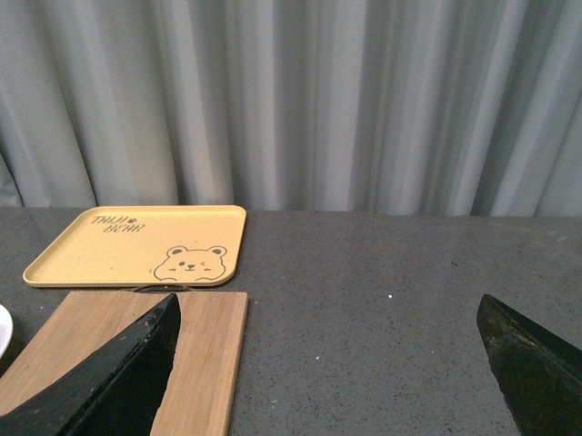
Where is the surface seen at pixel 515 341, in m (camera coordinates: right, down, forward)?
(0.052, 0.028, 0.084)

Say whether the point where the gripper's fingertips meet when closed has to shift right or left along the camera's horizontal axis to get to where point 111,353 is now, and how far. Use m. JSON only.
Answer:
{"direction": "left", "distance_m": 0.045}

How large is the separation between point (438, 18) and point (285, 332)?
1.686 feet

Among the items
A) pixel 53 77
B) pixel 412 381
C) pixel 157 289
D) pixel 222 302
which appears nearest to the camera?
pixel 412 381

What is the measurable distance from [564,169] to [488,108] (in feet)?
0.65

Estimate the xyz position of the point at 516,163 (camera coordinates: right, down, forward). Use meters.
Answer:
(0.407, -0.108, 0.649)

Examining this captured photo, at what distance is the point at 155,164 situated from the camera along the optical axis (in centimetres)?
68.1

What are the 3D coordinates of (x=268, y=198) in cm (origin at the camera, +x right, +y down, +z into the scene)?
(-4.6, -4.8, 73.1)

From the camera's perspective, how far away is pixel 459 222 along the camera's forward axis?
2.244ft

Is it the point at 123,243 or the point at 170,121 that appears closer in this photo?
the point at 123,243

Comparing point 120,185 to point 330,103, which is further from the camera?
point 120,185

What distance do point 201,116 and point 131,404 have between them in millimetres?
611

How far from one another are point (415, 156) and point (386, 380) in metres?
0.42

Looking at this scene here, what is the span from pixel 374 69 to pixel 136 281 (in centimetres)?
50.5

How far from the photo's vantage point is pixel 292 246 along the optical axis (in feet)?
2.02

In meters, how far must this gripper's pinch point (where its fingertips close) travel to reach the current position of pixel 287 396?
0.31

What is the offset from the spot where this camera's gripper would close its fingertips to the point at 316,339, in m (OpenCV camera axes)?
(0.022, 0.118, 0.335)

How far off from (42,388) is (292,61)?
22.34 inches

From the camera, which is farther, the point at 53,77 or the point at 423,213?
the point at 423,213

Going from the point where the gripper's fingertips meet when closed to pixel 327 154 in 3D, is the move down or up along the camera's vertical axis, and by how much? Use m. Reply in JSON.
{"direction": "up", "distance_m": 0.149}

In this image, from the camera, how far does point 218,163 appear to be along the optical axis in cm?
68.5

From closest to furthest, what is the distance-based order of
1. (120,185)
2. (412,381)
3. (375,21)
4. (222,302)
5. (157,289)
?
(412,381), (222,302), (157,289), (375,21), (120,185)

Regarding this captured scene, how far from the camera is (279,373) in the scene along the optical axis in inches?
15.51

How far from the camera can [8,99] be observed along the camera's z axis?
0.60m

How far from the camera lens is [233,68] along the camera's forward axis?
0.63 m

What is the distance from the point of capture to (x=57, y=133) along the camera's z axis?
2.114 ft

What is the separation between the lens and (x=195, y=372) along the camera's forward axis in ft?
1.22
